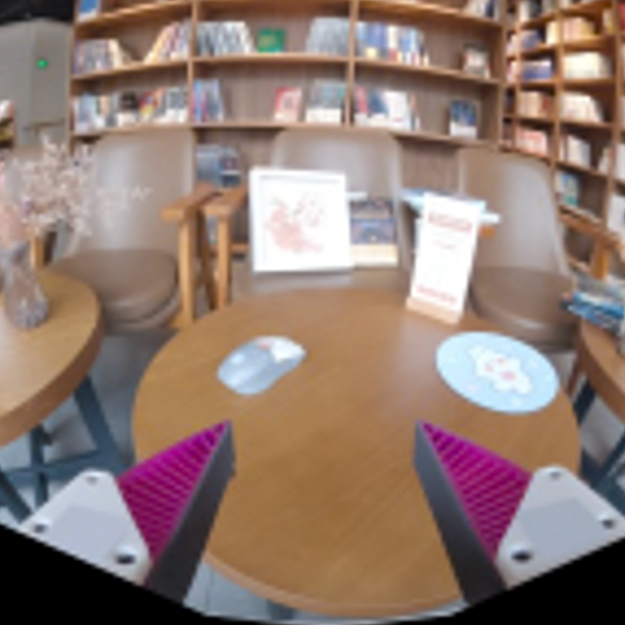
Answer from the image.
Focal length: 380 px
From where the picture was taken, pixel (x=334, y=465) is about 0.382 m away.
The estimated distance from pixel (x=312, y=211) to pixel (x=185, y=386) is 0.725 m.
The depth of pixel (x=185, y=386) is 0.476 m.
